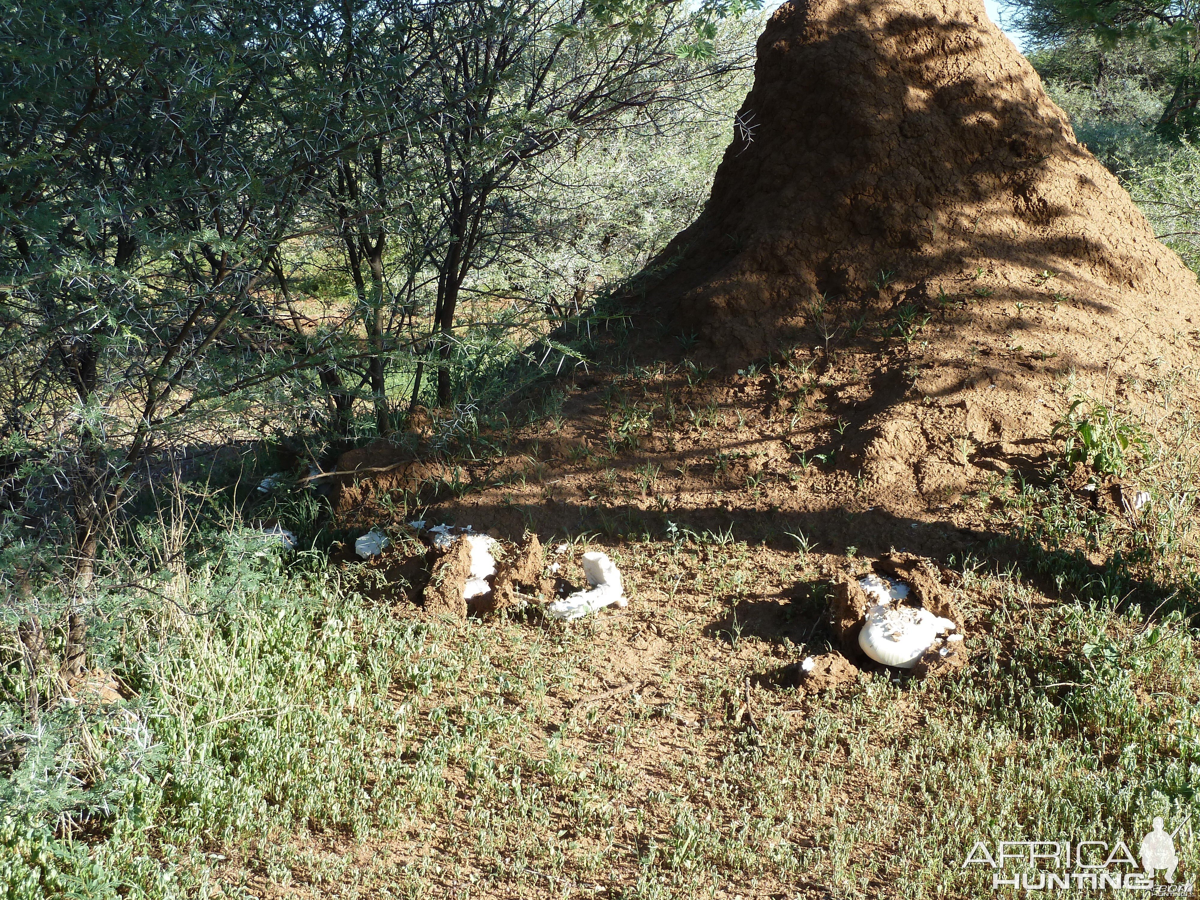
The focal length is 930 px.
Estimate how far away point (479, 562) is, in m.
4.875
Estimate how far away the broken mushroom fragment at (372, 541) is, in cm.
518.0
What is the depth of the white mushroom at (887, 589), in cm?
431.6
